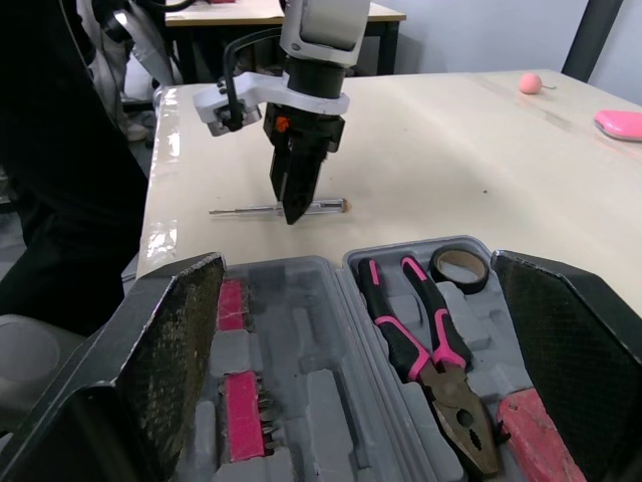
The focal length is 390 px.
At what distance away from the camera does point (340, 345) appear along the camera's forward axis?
252 millimetres

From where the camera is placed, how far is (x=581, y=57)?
0.85 meters

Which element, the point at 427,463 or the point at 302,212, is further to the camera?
the point at 302,212

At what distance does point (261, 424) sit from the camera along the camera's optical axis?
0.686ft

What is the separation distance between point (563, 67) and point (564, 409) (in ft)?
3.48

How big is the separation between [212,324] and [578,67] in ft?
3.46

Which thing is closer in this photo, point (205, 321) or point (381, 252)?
point (205, 321)

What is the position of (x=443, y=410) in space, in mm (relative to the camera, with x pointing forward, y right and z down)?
(213, 66, 93)

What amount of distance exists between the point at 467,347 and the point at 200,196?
0.30 metres

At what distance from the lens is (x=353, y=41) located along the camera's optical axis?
0.27 metres

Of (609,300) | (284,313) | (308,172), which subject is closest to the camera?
(609,300)

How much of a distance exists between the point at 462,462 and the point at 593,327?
0.17m

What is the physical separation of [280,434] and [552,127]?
0.59m

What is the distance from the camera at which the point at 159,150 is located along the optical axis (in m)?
0.52

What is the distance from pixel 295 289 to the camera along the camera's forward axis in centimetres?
29.3

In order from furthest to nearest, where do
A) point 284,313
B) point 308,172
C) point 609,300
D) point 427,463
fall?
point 308,172
point 284,313
point 427,463
point 609,300

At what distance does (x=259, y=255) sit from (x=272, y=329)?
8.4cm

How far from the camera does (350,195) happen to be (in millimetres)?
403

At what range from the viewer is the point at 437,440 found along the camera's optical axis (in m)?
0.20

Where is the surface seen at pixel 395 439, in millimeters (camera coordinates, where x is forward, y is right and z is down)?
(201, 37, 103)

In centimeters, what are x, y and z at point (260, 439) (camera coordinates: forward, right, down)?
(19.9, -3.2, 10.2)

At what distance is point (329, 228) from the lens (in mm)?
357

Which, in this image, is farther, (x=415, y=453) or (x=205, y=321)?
(x=415, y=453)
